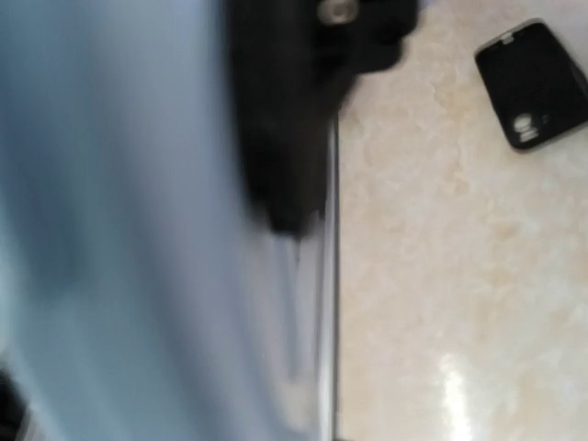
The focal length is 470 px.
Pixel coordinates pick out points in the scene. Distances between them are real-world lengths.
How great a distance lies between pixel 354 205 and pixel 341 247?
0.047m

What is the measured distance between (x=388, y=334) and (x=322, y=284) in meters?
0.091

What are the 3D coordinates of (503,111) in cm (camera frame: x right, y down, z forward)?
(17.8, -9.1, 36.5)

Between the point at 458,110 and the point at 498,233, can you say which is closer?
the point at 498,233

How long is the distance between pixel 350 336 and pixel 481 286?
0.346ft

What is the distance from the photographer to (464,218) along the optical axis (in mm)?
338

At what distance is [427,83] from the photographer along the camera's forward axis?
47.1cm

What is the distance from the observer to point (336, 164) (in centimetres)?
49.4

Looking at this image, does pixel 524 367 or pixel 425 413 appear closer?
pixel 524 367

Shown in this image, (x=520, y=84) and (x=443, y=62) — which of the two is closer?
(x=520, y=84)

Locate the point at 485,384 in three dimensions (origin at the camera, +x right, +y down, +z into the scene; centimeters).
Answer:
(11.5, 9.6, 25.4)

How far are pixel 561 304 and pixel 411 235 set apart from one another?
0.448 ft

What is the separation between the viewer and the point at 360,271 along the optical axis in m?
0.379

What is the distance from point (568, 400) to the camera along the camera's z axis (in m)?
0.217

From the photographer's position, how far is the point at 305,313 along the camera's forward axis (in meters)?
0.392

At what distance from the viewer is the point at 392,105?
490 mm

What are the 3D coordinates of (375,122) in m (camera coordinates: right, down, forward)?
(0.092, -0.105, 0.493)

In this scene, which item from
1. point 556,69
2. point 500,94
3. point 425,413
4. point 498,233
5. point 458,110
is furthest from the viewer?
point 458,110

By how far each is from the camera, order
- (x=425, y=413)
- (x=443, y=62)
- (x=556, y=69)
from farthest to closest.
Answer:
1. (x=443, y=62)
2. (x=556, y=69)
3. (x=425, y=413)

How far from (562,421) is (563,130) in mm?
206

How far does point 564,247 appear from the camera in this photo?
26.8cm

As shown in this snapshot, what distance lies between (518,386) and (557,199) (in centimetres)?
12.9

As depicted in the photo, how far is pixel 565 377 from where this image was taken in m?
0.225
